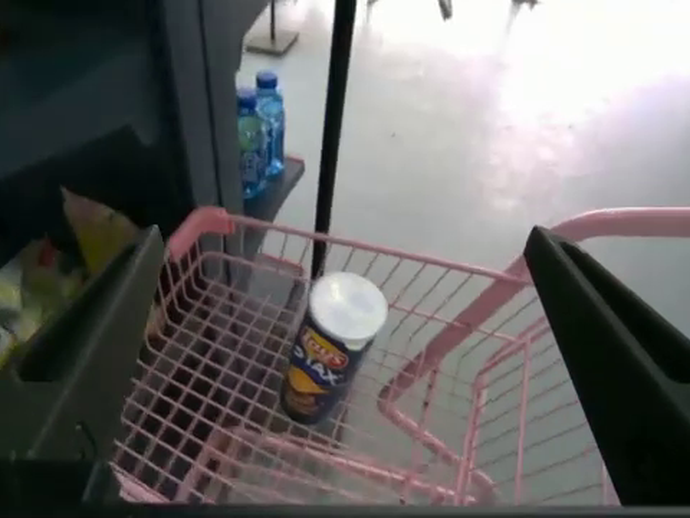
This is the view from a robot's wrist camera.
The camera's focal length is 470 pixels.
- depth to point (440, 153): 204.2 cm
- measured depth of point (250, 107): 80.4 cm
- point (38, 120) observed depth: 32.4 cm
